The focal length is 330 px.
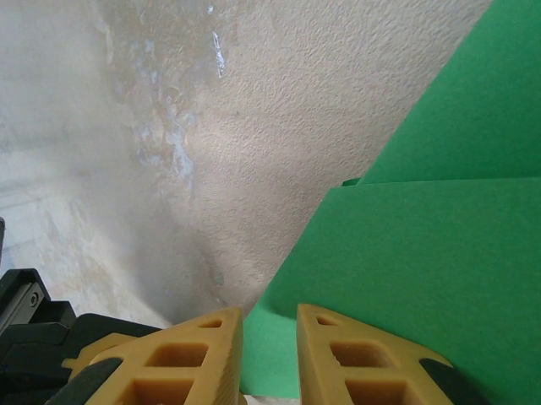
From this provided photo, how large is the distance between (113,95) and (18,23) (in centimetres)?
12.5

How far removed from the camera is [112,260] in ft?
0.68

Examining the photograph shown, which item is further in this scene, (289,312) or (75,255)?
(75,255)

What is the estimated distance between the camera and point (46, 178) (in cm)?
26.2

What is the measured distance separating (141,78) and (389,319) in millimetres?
119

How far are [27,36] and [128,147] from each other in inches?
4.98

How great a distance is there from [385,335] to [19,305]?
0.14 metres

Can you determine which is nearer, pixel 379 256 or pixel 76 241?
pixel 379 256

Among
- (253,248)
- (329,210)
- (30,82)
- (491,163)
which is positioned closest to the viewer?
(491,163)

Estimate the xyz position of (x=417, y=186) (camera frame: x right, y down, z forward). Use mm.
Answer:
(28, -3, 63)

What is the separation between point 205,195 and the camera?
0.12 m

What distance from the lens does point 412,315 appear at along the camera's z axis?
67mm

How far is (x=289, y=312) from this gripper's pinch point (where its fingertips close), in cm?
0.6

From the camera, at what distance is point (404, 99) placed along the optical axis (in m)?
0.07

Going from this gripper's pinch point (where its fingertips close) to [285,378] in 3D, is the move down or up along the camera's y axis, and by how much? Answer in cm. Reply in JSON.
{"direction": "down", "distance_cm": 2.2}

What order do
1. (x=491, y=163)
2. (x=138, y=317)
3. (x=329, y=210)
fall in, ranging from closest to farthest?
1. (x=491, y=163)
2. (x=329, y=210)
3. (x=138, y=317)

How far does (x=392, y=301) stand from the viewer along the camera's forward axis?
7.0cm

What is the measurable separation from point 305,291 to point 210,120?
0.199 ft

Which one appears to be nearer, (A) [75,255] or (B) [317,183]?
(B) [317,183]

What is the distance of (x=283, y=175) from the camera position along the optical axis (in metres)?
0.09

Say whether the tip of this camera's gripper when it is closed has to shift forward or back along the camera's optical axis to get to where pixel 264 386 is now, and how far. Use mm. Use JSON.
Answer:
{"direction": "forward", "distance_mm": 20}

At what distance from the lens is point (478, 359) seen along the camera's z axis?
0.06 meters

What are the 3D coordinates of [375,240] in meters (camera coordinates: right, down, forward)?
(0.023, 0.008, 0.070)

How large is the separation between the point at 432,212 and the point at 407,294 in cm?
1.8

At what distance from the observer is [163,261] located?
6.23 inches

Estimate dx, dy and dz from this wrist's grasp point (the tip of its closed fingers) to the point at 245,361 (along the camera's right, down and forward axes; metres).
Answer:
(-0.009, 0.022, 0.021)

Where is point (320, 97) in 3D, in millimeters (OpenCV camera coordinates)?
(12, -24, 78)
